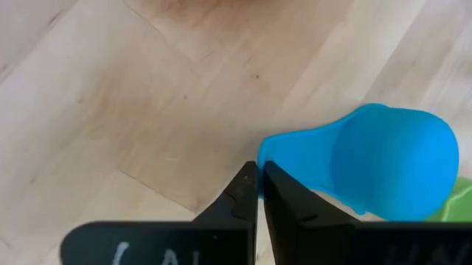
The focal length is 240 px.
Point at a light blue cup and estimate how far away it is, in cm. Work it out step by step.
Position in the image: (377, 158)
Endpoints: (267, 138), (456, 175)
Apparent size = sqrt((456 - 267)^2 + (175 - 138)^2) = 193 px
Physical size ≈ 10.4 cm
Depth = focal length * physical size / apparent size = 240 * 10.4 / 193 = 12.9 cm
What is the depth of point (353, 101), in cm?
14.0
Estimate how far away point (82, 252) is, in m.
0.036
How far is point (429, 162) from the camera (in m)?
0.118
